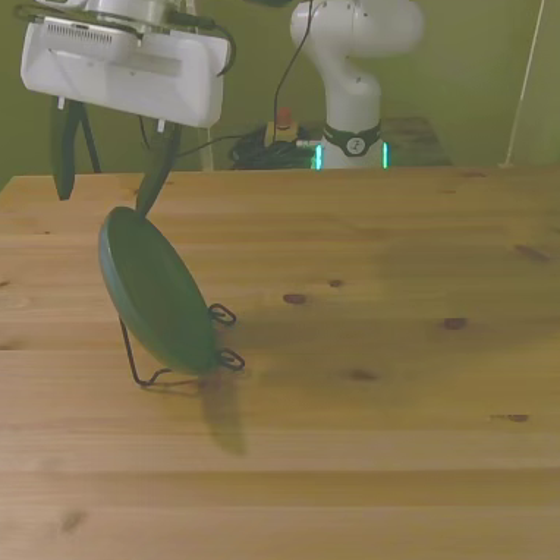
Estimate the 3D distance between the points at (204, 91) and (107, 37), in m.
0.11
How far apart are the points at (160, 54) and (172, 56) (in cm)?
1.2
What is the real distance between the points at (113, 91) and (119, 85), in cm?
0.8
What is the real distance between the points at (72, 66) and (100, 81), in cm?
3.2
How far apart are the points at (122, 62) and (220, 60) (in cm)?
9.1
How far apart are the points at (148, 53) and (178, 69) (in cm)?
3.2
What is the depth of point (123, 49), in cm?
51.5
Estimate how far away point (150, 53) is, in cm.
50.8
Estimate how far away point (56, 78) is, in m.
0.54
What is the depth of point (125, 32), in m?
0.50
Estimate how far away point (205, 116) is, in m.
0.50
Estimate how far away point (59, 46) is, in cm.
53.4
